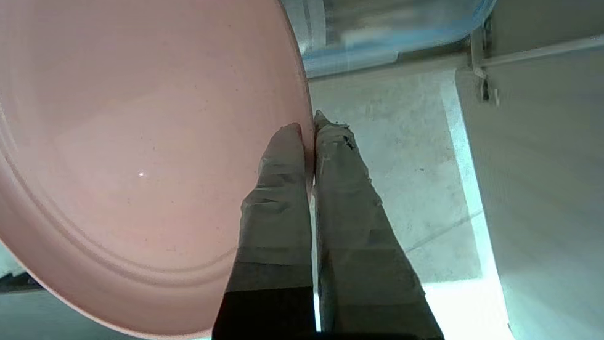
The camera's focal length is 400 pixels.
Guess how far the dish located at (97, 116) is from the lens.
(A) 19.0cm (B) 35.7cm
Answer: (A) 19.0cm
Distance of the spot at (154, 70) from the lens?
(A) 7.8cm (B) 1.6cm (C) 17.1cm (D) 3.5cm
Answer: (C) 17.1cm
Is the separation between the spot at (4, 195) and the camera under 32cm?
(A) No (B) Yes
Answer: (B) Yes
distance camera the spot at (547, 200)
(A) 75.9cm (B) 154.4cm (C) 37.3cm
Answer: (C) 37.3cm
